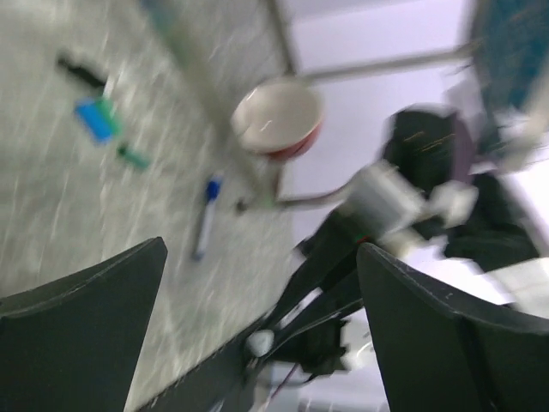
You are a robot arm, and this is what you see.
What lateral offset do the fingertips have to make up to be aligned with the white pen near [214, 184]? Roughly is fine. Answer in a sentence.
The off-center distance of the white pen from the gripper centerline is 3 in left.
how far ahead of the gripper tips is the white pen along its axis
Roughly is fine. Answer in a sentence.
The forward distance from the fingertips along the gripper's pointing direction to the white pen is 8 in.
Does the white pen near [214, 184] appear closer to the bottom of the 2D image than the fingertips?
No.
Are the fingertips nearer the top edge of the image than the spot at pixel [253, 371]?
Yes.
